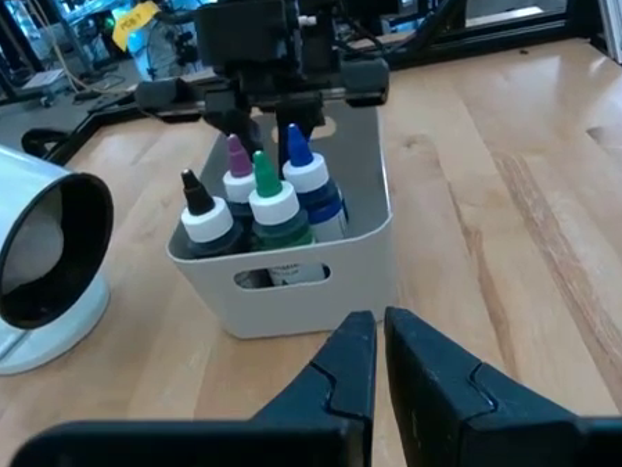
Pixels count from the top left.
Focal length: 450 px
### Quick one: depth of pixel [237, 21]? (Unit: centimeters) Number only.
27

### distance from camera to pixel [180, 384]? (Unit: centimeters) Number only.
29

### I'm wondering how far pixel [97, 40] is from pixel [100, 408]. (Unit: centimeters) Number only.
403

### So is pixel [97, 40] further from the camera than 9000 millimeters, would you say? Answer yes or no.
no

